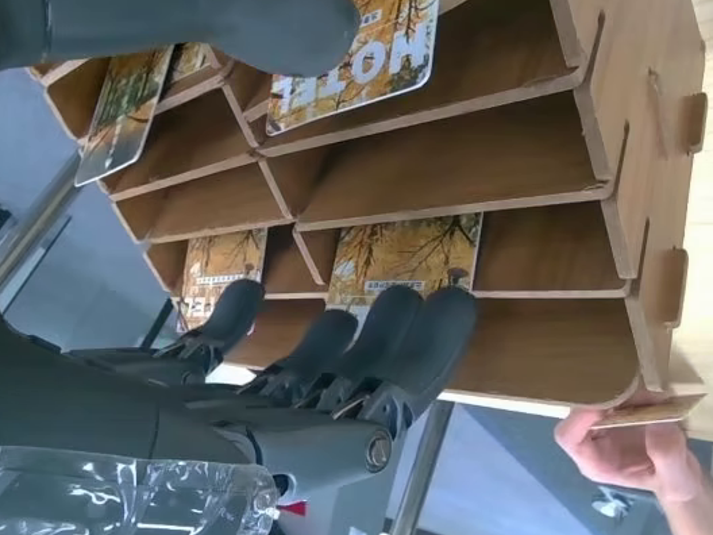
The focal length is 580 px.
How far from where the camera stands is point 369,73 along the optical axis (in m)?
0.13

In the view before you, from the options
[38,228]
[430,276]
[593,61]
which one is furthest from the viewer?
[38,228]

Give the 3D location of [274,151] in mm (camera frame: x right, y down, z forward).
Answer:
(-25, -35, 178)

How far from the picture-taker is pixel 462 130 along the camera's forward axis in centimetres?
16.5

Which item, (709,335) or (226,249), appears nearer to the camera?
(226,249)

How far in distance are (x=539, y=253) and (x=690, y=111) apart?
82 millimetres

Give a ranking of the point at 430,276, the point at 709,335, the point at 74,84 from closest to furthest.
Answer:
the point at 430,276, the point at 74,84, the point at 709,335

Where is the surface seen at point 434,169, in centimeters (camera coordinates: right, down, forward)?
(2.2, -2.7, 16.4)

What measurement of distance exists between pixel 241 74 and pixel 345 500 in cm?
130.4

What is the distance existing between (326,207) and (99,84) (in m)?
0.12

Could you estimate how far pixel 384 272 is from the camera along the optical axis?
0.18m

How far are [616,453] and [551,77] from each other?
0.37 meters

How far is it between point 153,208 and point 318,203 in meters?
0.10

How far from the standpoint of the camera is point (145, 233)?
0.26 meters

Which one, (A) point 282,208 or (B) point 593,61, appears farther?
(A) point 282,208

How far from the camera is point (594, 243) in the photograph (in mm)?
149

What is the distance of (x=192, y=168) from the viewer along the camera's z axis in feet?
0.67

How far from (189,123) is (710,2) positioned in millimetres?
190

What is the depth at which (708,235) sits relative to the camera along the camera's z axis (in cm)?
29.2

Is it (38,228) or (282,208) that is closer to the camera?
(282,208)

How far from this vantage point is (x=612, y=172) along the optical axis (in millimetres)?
127

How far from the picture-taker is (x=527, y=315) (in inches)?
7.13

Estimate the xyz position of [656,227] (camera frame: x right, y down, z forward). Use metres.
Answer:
(0.078, -0.010, 0.153)
